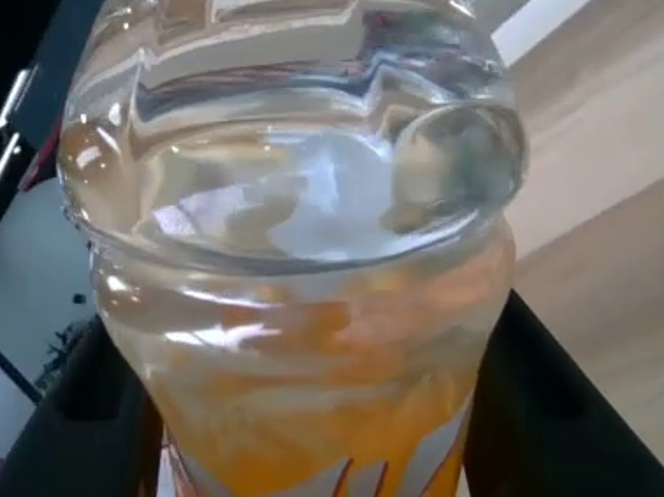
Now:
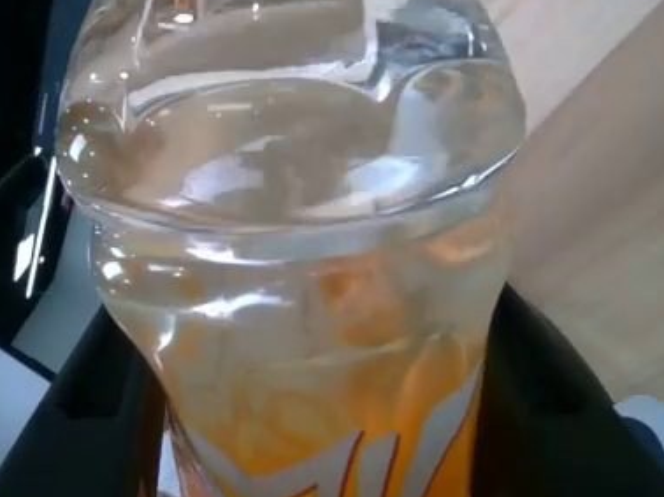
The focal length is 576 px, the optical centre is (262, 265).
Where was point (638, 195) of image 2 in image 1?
[628, 338]
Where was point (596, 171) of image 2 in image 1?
[590, 306]
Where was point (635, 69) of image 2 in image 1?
[635, 227]
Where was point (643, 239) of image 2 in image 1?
[630, 378]
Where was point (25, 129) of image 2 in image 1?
out of view
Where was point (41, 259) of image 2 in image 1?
out of view
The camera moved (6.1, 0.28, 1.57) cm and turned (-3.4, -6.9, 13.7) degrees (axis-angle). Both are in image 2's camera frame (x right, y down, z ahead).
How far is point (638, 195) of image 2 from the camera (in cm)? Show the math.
Match in image 1: (628, 338)
Lens distortion: small
Without the rotation = (628, 338) rotated by (3.4, 6.9, -13.7) degrees = (736, 204)
Parallax in x = 736 - 638 = 98 px
Pixels from centre = 736 - 262 = 474 px
Depth = (focal length * move right - pixels from centre * move ahead) / parallax = (576 * 6.1 - 474 * 1.57) / 98 = (3513.6 - 744.18) / 98 = 2769.42 / 98 = 28.3 cm
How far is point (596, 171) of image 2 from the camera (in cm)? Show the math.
Match in image 1: (590, 306)
Lens distortion: small
Without the rotation = (590, 306) rotated by (3.4, 6.9, -13.7) degrees = (685, 180)
Parallax in x = 685 - 596 = 89 px
Pixels from centre = 685 - 262 = 423 px
Depth = (focal length * move right - pixels from centre * move ahead) / parallax = (576 * 6.1 - 423 * 1.57) / 89 = (3513.6 - 664.11) / 89 = 2849.49 / 89 = 32.0 cm
